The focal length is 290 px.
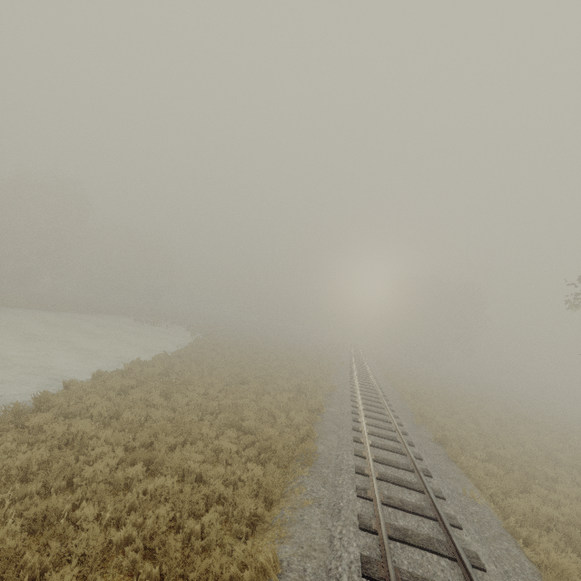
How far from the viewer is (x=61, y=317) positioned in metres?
31.9

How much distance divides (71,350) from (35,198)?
32.1 meters

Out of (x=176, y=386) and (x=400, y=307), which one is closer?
(x=176, y=386)

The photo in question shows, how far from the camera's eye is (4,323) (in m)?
24.1

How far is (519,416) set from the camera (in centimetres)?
2330

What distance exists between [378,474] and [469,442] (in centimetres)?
847

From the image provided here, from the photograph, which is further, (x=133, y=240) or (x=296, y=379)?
(x=133, y=240)

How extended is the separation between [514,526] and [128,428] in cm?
1154

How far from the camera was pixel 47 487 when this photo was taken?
6484 millimetres

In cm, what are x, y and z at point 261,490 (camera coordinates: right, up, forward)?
(-74, -516, 748)

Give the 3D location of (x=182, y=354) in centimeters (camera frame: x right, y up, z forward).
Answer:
(-858, -510, 2316)

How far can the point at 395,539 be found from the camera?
6.12m

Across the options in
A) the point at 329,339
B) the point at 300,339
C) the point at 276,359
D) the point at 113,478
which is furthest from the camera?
the point at 329,339

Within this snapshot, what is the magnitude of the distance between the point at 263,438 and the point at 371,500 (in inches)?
172

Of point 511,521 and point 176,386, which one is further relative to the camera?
point 176,386

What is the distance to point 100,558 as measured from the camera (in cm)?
520

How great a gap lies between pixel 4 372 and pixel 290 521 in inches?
602

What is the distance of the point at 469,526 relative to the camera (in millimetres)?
7199

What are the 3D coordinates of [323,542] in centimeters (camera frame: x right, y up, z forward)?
(67, -512, 590)

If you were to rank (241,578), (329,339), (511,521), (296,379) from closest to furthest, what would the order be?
(241,578)
(511,521)
(296,379)
(329,339)

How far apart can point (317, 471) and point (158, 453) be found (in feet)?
14.9
